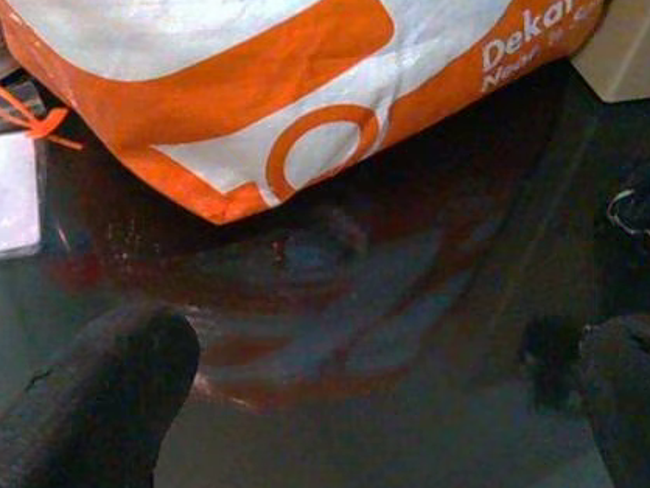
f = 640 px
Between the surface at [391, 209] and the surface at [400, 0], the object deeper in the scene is the surface at [391, 209].
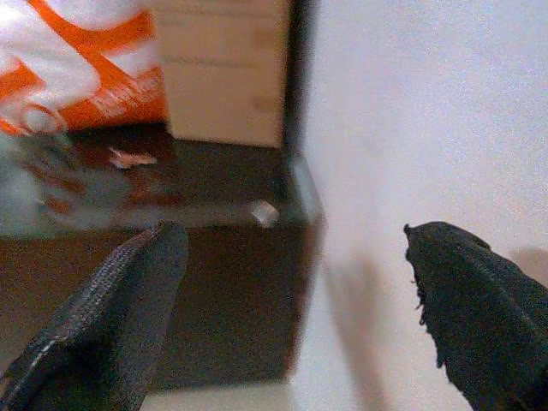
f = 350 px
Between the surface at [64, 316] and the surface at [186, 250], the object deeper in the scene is the surface at [186, 250].
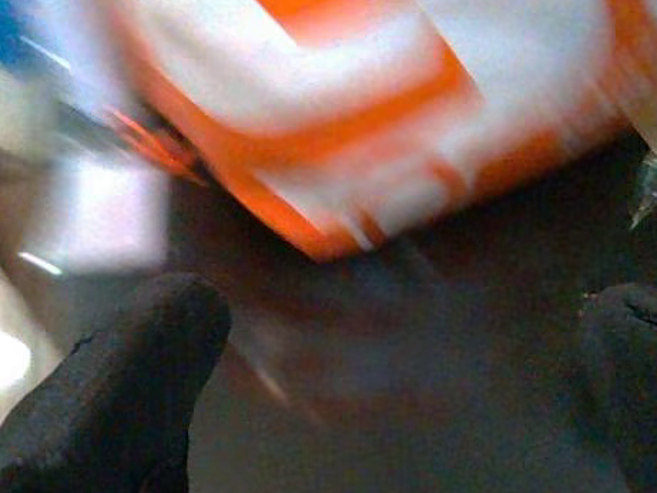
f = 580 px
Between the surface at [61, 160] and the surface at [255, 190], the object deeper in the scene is the surface at [61, 160].
